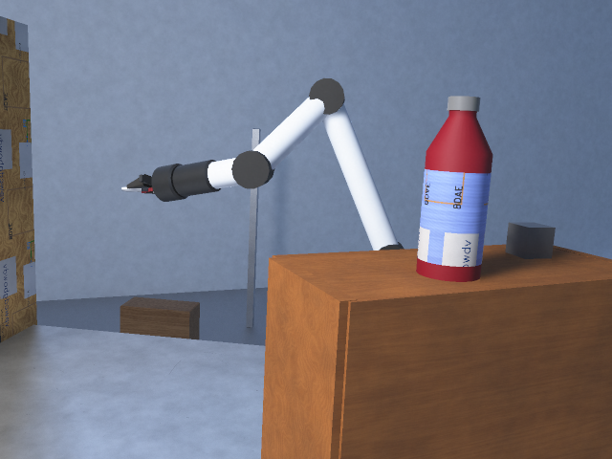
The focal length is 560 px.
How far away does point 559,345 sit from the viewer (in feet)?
1.859

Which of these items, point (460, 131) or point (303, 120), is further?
point (303, 120)

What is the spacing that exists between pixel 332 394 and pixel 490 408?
174 mm

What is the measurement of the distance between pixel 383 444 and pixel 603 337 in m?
0.276

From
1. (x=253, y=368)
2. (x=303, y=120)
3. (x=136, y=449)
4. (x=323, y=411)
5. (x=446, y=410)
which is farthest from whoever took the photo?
(x=253, y=368)

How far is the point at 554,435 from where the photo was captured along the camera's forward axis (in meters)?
0.587

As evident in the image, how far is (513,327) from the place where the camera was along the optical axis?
535 millimetres

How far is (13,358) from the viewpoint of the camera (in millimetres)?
937

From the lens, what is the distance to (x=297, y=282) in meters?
0.529

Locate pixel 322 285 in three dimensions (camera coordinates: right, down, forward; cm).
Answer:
(1.5, 5.0, 49.9)

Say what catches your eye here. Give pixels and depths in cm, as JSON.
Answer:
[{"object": "block", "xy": [530, 240], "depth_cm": 66.0}, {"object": "bottle", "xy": [455, 196], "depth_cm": 52.5}]

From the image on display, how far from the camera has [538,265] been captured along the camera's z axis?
631 mm

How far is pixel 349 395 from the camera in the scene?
18.47 inches

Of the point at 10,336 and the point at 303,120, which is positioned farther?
the point at 10,336

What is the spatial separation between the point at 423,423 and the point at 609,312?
0.245m

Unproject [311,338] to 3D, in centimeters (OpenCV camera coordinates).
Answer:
(0.5, 9.9, 50.5)

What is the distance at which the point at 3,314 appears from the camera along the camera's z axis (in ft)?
3.285

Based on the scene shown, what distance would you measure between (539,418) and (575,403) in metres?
0.050
